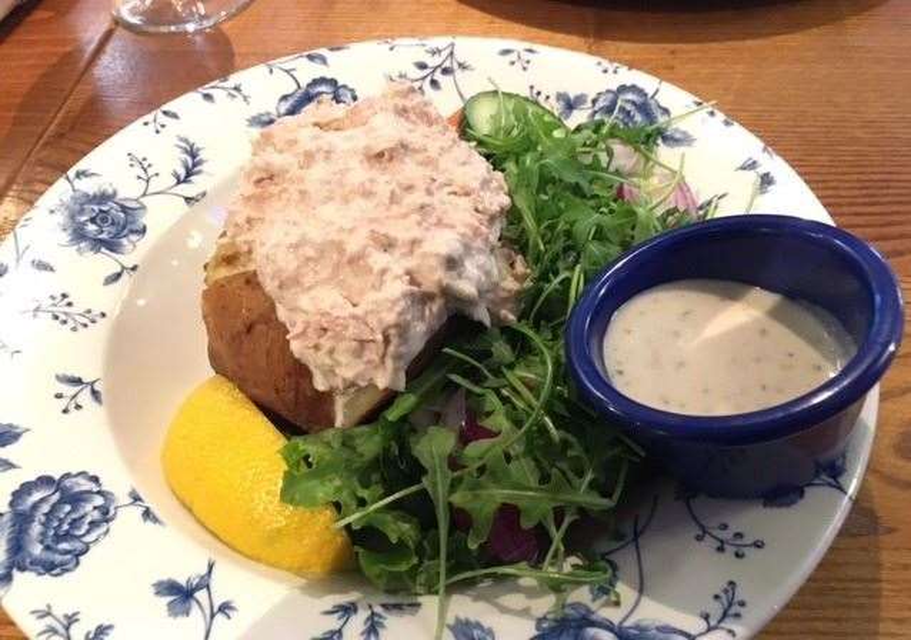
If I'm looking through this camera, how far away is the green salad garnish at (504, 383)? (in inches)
16.9 in.

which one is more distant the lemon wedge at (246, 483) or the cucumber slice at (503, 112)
The cucumber slice.

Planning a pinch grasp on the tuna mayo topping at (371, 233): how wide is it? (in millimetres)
76 mm.

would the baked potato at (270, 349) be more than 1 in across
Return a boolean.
True

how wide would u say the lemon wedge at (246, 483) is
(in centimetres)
3.3 cm.

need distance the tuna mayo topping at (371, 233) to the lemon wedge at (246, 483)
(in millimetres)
80 mm.

